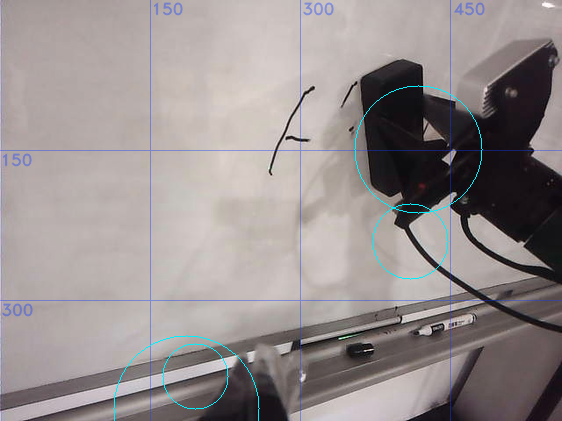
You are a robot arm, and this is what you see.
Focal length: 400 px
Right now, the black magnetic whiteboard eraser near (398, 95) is 12 inches from the gripper tips.
